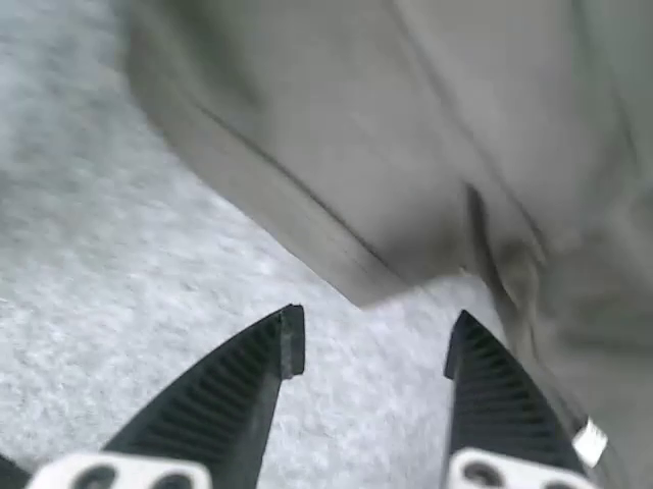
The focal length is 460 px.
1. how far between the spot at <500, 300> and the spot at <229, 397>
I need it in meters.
0.108
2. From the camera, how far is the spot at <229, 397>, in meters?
0.094
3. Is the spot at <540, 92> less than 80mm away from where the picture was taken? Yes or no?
no
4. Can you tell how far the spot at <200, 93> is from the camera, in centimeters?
14.0
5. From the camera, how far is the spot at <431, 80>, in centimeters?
13.5
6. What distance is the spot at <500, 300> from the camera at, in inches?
6.5
